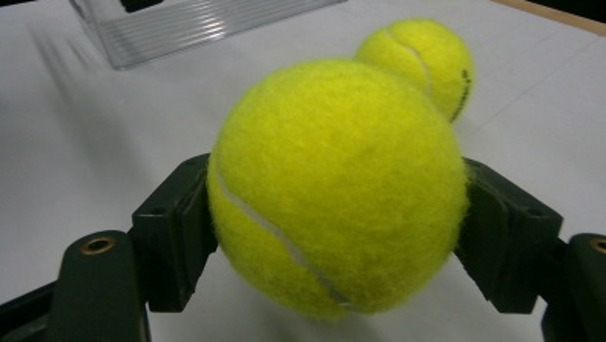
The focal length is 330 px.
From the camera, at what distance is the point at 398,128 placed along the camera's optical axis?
64 mm

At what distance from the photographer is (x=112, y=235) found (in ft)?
0.224

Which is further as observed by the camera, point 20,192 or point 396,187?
point 20,192

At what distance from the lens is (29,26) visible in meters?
0.286

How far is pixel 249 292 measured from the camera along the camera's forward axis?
134 millimetres

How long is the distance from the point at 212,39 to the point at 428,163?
26.3cm

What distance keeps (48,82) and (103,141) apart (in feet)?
0.289

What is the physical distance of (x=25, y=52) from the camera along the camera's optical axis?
0.257 m

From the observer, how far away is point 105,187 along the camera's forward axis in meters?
0.169

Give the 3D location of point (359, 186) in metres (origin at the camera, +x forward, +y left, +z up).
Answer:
(0.063, -0.011, -0.003)

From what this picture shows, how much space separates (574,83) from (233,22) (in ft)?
0.927

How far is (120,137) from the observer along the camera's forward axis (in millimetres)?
195

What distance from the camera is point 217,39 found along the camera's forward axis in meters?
0.282

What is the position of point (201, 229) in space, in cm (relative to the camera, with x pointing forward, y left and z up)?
(8.2, 2.5, -1.4)

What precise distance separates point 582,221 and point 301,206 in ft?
0.554

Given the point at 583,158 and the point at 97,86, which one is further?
the point at 97,86

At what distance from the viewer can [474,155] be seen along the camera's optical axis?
7.57 inches

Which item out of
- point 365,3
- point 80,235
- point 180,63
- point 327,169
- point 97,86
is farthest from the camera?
point 365,3

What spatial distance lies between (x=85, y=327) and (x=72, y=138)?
0.601 feet

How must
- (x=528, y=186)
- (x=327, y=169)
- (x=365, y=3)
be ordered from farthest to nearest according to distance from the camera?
(x=365, y=3), (x=528, y=186), (x=327, y=169)

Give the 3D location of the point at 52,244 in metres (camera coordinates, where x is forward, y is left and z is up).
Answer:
(0.146, 0.111, -0.033)

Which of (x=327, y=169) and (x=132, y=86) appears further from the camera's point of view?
(x=132, y=86)

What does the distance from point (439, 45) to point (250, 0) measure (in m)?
0.249
